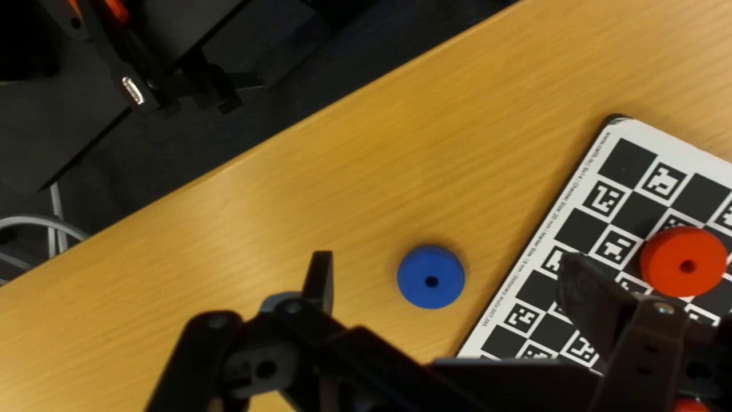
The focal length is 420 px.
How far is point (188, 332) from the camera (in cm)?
10.3
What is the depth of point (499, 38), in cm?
20.1
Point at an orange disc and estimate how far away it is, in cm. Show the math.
Location: (684, 252)
Edge pixels: (683, 226), (683, 296)
Size in the image = 296 - 226 = 70 px
True size ≈ 3.7 cm
Depth = focal length * true size / size in the image = 420 * 3.7 / 70 = 22.2 cm
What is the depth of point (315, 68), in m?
1.00
